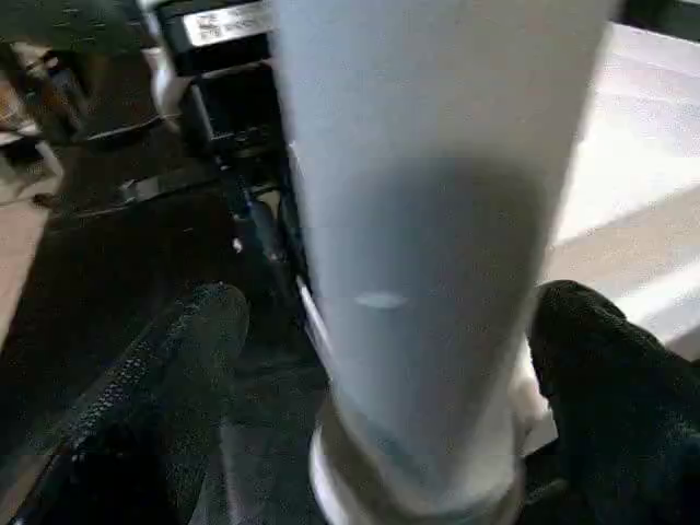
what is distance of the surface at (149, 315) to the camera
Depth: 9.9 in.

